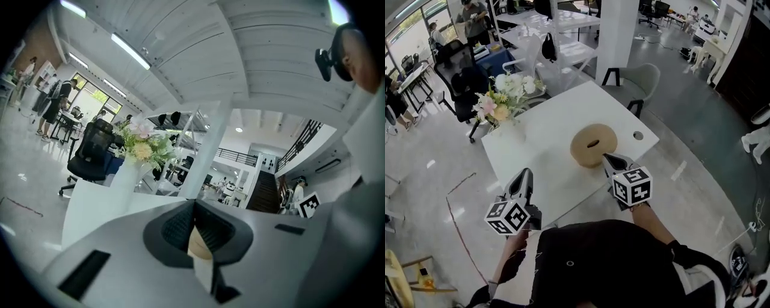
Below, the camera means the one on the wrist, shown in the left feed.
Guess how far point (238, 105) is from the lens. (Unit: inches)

64.1 in

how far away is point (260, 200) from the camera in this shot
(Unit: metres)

3.155 m

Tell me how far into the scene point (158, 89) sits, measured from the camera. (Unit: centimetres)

253.4 cm

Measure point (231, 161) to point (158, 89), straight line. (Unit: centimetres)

603.8 cm

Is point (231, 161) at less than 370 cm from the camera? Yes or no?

No

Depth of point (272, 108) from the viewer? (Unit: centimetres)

123.7 cm

